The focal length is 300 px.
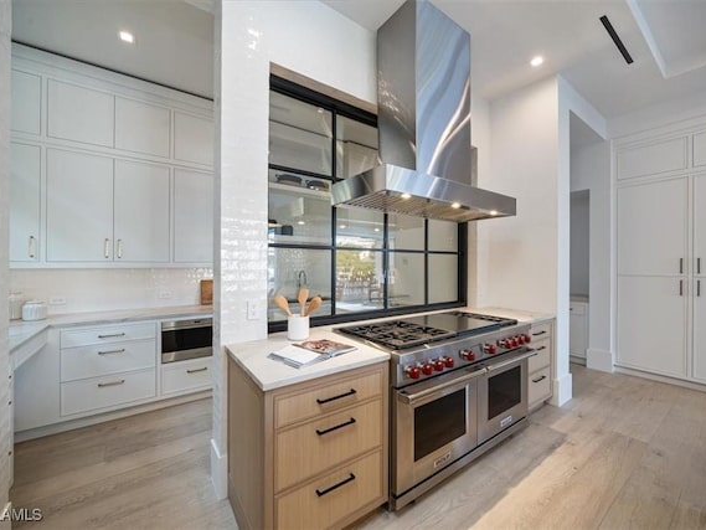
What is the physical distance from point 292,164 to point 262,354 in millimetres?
1334

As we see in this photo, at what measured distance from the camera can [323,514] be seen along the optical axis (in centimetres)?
132

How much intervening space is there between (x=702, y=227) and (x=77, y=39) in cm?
587

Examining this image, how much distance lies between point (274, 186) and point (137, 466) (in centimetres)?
202

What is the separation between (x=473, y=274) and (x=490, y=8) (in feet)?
7.25

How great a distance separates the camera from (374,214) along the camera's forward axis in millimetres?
2585

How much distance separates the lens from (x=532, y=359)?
8.24ft

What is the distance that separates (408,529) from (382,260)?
179 centimetres

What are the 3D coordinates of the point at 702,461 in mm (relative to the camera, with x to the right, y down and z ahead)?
(2296, 1285, 1972)

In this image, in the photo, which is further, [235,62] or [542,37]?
[542,37]

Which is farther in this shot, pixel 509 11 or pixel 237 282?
pixel 509 11

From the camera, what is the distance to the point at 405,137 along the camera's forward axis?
2.02 metres

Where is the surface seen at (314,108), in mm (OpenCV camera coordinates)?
(-287, -1170, 2254)

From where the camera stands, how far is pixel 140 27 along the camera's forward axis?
2271mm

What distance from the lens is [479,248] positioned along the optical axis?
3.18m

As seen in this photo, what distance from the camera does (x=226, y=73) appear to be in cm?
166

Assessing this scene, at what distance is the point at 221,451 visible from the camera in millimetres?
1688

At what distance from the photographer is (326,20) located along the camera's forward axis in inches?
80.5

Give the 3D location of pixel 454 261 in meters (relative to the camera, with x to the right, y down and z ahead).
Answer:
(1.11, -0.04, 3.27)

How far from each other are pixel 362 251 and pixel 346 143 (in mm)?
888

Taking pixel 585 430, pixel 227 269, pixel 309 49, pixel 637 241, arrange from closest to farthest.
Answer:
pixel 227 269 < pixel 309 49 < pixel 585 430 < pixel 637 241

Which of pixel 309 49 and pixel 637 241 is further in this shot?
pixel 637 241

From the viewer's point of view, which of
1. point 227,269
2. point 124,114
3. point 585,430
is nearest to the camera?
point 227,269
